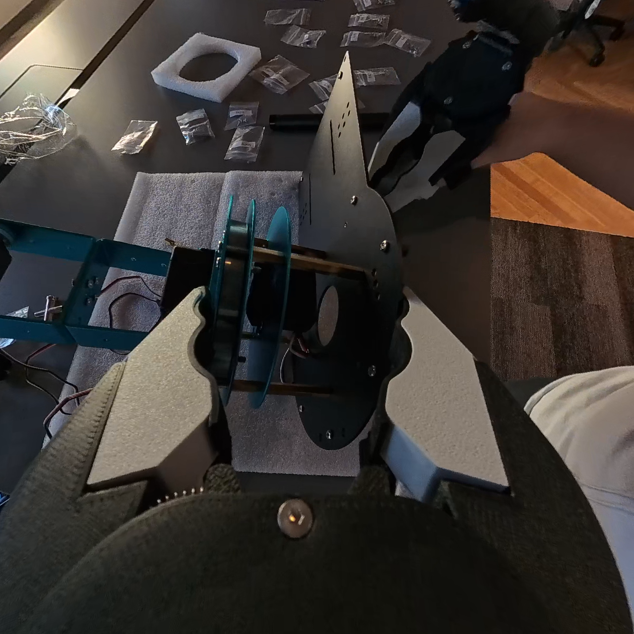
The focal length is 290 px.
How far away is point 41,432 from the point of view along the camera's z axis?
236 millimetres

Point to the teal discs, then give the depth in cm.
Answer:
(236, 296), 12.3 cm

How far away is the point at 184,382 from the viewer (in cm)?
8.0

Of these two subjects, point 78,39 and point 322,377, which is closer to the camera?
point 322,377

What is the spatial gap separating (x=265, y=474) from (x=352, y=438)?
119mm

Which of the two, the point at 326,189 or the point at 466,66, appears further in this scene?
the point at 466,66

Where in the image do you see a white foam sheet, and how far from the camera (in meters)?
(181,213), 0.322 meters

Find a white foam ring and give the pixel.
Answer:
(206, 65)

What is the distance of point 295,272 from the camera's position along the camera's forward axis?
17.9cm

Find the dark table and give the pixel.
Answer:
(106, 76)

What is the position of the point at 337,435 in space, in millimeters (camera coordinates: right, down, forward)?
(10, 63, 156)

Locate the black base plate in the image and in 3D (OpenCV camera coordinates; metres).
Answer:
(348, 251), at (0.018, -0.038, 0.170)

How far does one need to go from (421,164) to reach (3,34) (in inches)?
165.37

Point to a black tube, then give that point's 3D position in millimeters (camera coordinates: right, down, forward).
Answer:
(291, 120), at (-33, -245, 363)

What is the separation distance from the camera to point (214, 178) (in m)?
0.341

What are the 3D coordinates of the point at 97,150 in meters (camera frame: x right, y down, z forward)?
(-0.286, -0.215, 0.365)

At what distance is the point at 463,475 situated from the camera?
6.2 cm

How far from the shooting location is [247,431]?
0.235 m

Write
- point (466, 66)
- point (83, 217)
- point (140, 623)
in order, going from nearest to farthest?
point (140, 623), point (466, 66), point (83, 217)

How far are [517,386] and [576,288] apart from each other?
1367mm

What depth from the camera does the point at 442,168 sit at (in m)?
0.262

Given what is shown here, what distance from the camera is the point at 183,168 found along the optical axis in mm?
351

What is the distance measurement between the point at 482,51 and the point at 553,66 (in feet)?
9.503
